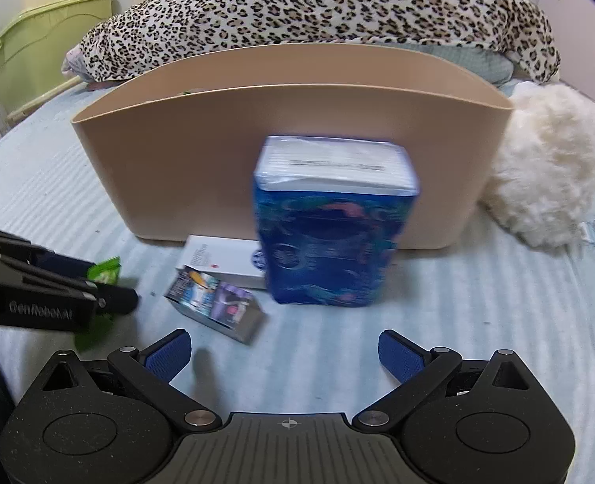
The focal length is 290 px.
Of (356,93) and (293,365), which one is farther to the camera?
(293,365)

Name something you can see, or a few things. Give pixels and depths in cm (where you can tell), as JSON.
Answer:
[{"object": "small dark card box", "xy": [215, 303], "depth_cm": 15.3}, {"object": "blue tissue pack", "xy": [329, 220], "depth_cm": 12.6}, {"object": "white box", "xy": [223, 263], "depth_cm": 18.1}, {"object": "leopard-print blanket", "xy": [310, 15], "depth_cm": 53.7}, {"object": "green storage box", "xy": [34, 47]}, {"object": "white fluffy toy", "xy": [546, 165]}]

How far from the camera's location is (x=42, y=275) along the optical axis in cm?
10.5

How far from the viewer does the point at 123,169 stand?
161mm

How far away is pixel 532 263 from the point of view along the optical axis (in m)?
0.19

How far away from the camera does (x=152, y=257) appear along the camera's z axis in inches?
8.15

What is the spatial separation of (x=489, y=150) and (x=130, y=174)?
21.5cm

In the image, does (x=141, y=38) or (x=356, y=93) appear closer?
(x=356, y=93)

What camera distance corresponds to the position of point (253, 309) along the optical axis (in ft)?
0.52

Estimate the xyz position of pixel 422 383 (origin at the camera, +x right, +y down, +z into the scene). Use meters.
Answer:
(0.034, 0.038, 0.068)

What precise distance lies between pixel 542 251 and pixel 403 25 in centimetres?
58.7

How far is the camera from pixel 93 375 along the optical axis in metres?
0.07

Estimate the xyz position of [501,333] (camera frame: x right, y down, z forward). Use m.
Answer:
(0.135, 0.057, 0.152)

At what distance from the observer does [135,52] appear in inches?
26.04

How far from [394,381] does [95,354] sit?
187mm

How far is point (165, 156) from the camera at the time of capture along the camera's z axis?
150 millimetres

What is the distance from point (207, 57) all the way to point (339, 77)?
0.15 m
